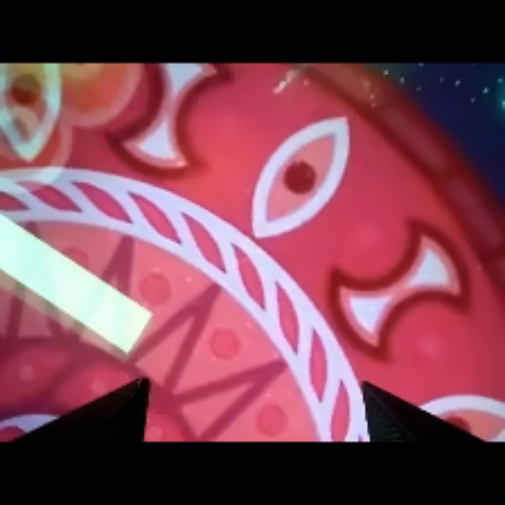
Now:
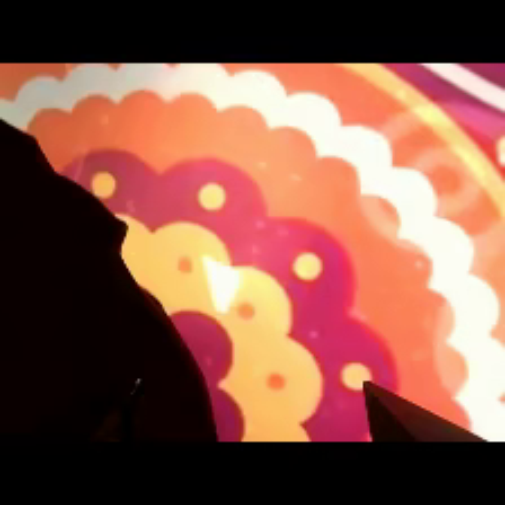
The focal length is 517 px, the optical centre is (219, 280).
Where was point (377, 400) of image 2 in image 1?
on the gripper
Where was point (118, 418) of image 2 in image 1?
on the gripper
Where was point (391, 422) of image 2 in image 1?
on the gripper
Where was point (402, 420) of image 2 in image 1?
on the gripper
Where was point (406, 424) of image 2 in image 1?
on the gripper
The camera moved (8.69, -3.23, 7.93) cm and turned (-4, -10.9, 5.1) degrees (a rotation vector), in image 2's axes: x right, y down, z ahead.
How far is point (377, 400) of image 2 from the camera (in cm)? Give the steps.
In image 1: it moves with the camera, so can't triangulate
Depth ≈ 17.4 cm
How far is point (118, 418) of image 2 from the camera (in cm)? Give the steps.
In image 1: it moves with the camera, so can't triangulate
Depth ≈ 16.5 cm
